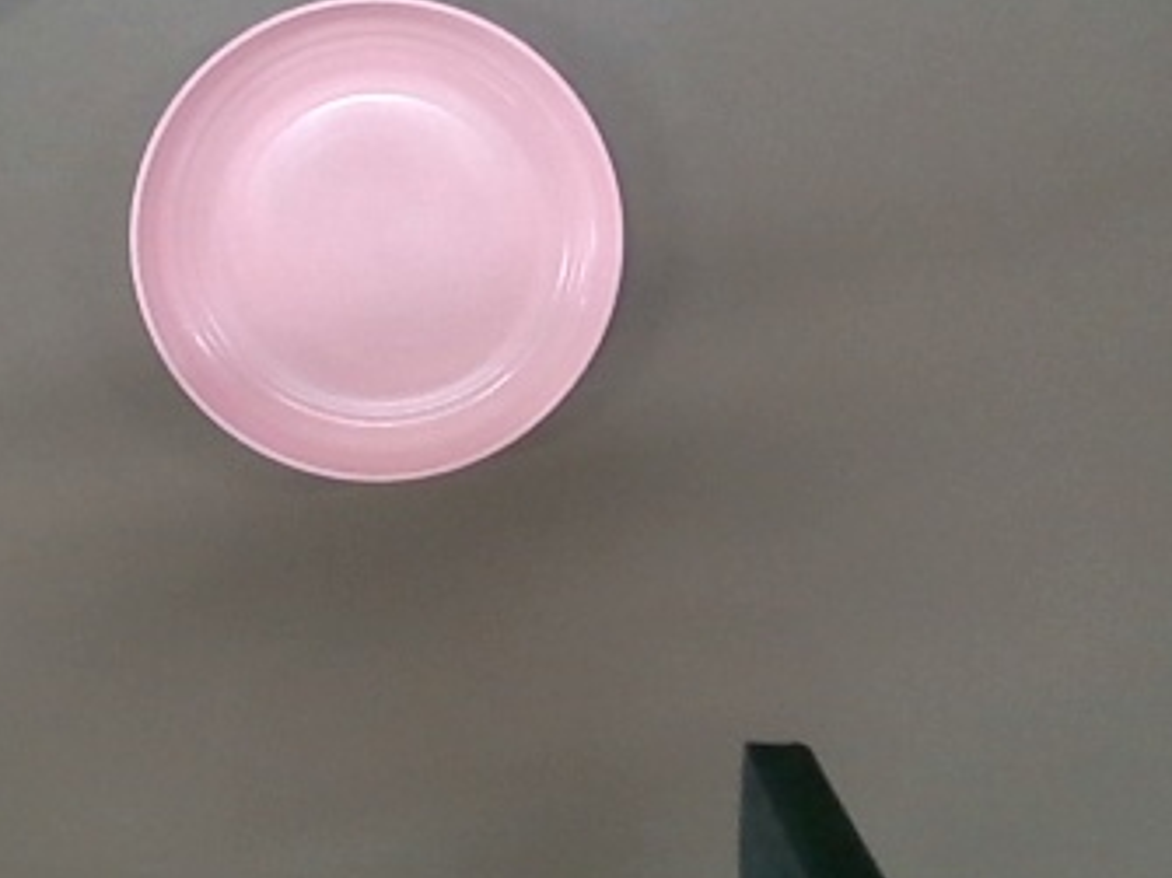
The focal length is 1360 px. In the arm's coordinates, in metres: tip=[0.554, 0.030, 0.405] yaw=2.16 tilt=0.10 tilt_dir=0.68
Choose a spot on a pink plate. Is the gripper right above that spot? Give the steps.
Pink plate: at (379, 236)
Where the gripper would land: (396, 227)
Error right in the picture ~ -0.007 m
Error up in the picture ~ -0.004 m
Picture right, in the arm's axes = (cos(yaw), sin(yaw)) = (cos(2.16), sin(2.16)) = (-0.556, 0.831)
Picture up, in the arm's axes = (-sin(yaw), cos(yaw)) = (-0.831, -0.556)
Move = error right * picture right + error up * picture up = -0.007 * (-0.556, 0.831) + (-0.004) * (-0.831, -0.556) = (0.007, -0.004) m
Target = tip + move = (0.554, 0.030) + (0.007, -0.004) = (0.561, 0.026) m
Distance to move = sqrt(0.007**2 + (-0.004)**2) = 0.008 m
Lined up (within 0.02 m)? 0.008 < 0.02, so yes
